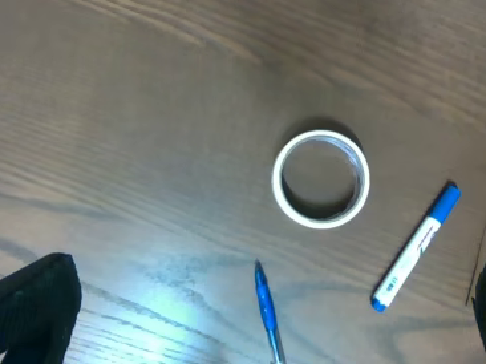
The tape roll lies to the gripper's right.
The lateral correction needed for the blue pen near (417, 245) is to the right.
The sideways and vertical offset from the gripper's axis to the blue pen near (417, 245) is 13.7 centimetres to the right and 21.1 centimetres down.
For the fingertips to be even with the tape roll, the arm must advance 29.8 centimetres.
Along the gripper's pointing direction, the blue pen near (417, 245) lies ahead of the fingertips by 24.8 centimetres.
